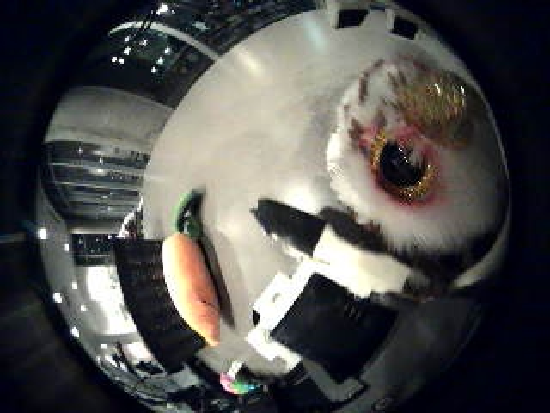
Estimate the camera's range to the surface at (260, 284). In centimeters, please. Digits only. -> 11.7
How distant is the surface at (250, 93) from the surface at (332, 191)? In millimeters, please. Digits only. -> 164
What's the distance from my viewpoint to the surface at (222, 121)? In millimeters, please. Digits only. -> 160
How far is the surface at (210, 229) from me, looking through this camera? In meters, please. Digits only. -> 0.158
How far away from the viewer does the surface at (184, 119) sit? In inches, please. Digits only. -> 9.7
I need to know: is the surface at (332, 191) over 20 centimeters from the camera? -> No.
